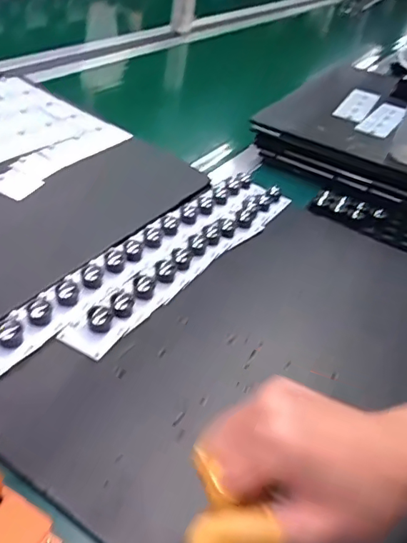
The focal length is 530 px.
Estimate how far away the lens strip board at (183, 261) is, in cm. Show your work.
Edges: (72, 348), (276, 187)
Physical size ≈ 27.9 cm
Size in pixels = √((276 − 72)² + (348 − 187)²) = 260 px
Depth = focal length × physical size ÷ size in pixels = 530 × 27.9 ÷ 260 = 56.9 cm
